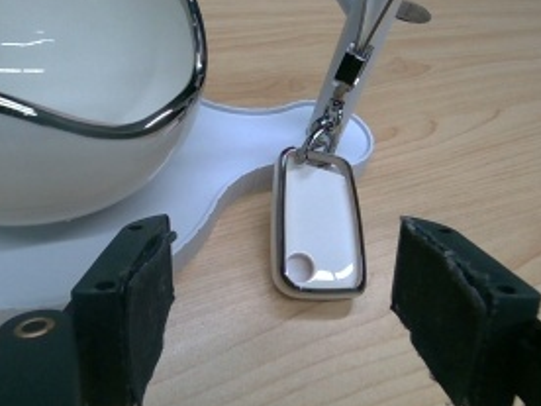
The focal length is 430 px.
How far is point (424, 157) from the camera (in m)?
0.264
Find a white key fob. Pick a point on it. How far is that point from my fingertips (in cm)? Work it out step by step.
Where the fingertips would meet: pixel (281, 248), depth ~ 11.2 cm
White key fob: pixel (320, 271), depth ~ 18.1 cm
Ahead = object depth - fingertip depth = 18.1 - 11.2 = 6.9 cm
Right of the fingertips ~ 2.3 cm
Down from the fingertips ~ 1.4 cm
Total distance = sqrt(ahead**2 + right**2 + down**2) = sqrt(6.9**2 + 2.3**2 + 1.4**2) = 7.4 cm
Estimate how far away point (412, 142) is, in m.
0.273
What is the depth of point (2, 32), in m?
0.180
